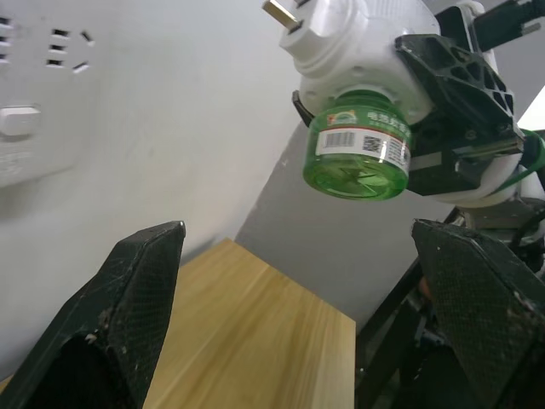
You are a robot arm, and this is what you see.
The estimated width of the translucent green liquid bottle is 37 millimeters.
